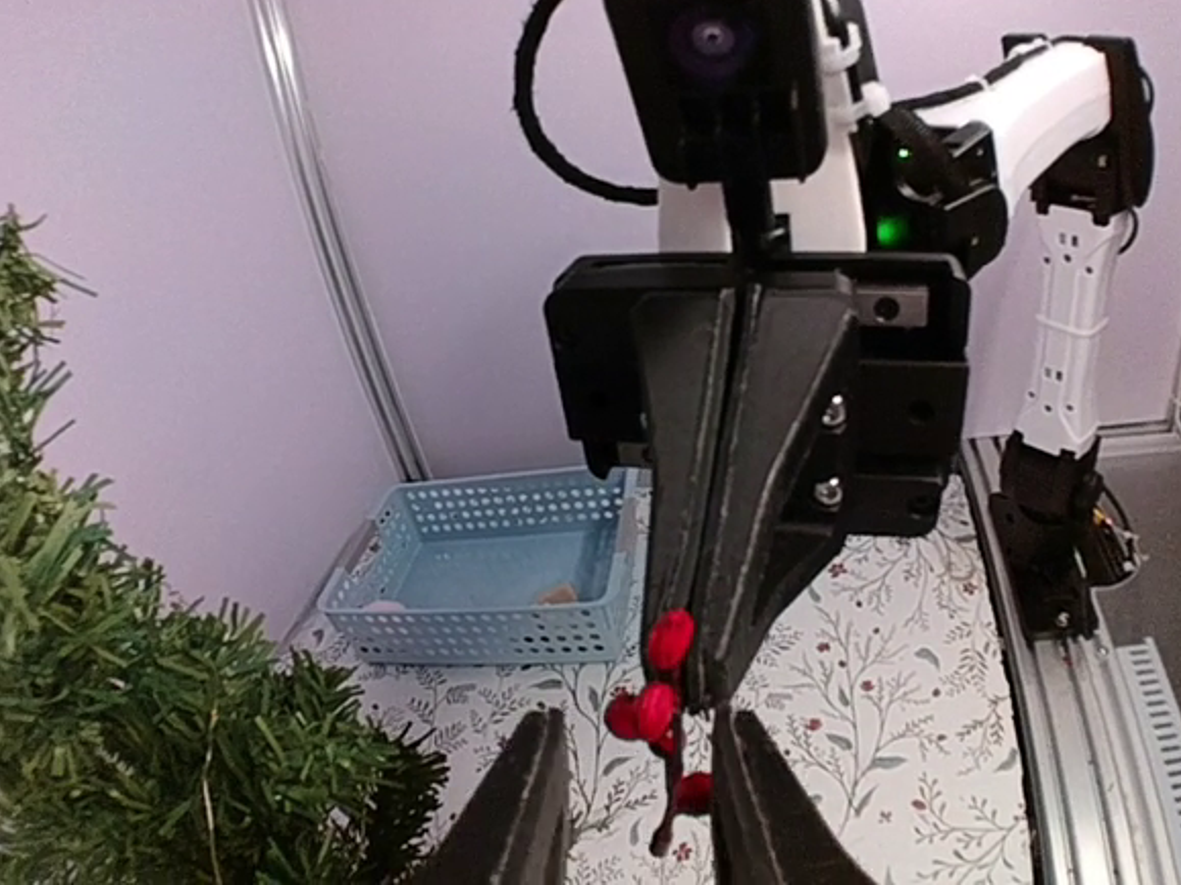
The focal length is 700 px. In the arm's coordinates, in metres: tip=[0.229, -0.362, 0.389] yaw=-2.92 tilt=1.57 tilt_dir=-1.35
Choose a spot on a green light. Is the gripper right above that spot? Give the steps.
Green light: at (884, 231)
Going straight down, the gripper lands at: (640, 738)
Offset right in the picture ≈ 0.095 m
Offset up in the picture ≈ 0.182 m
Picture right, in the arm's axes = (cos(yaw), sin(yaw)) = (cos(-2.92), sin(-2.92)) = (-0.976, -0.220)
Picture up, in the arm's axes = (-sin(yaw), cos(yaw)) = (0.220, -0.976)
Move = offset right · picture right + offset up · picture up = 0.095 · (-0.976, -0.220) + 0.182 · (0.220, -0.976) = (-0.053, -0.199) m
New position = tip + move = (0.229, -0.362) + (-0.053, -0.199) = (0.176, -0.561) m
Length of the move = √((-0.053)² + (-0.199)²) = 0.206 m
Lined up (within 0.02 m)? 0.206 ≥ 0.02, so no
